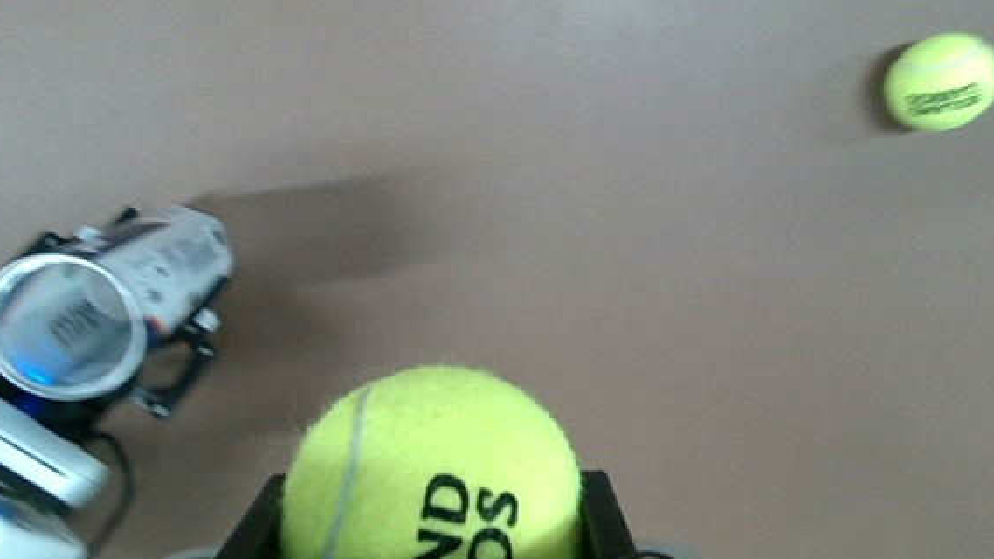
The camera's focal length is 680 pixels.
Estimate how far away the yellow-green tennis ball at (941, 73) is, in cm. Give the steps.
Physical size ≈ 6.4 cm
Endpoints: (930, 39), (959, 124)
Size in pixels = sqrt((959 - 930)^2 + (124 - 39)^2) = 90 px
Distance = focal length * physical size / size in pixels = 680 * 6.4 / 90 = 48.4 cm
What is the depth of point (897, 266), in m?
0.570
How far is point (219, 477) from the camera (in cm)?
59.2
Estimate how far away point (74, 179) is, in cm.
52.1
